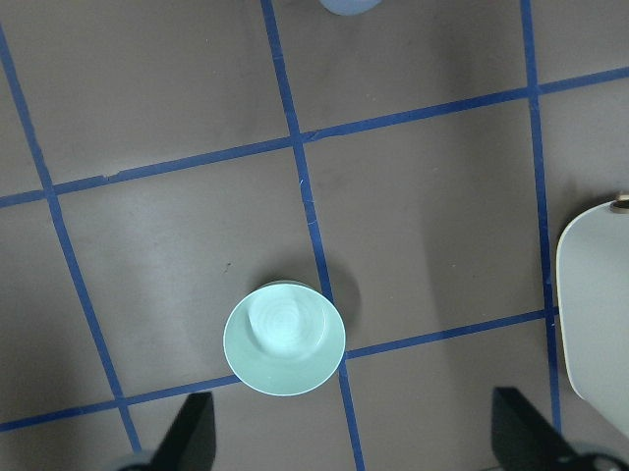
Q: remaining TCP advance to the mint-green bowl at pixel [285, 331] (inches)?
A: 12.5 in
Q: sideways offset the mint-green bowl vs gripper
In inches, please.
A: Left 1.8 in
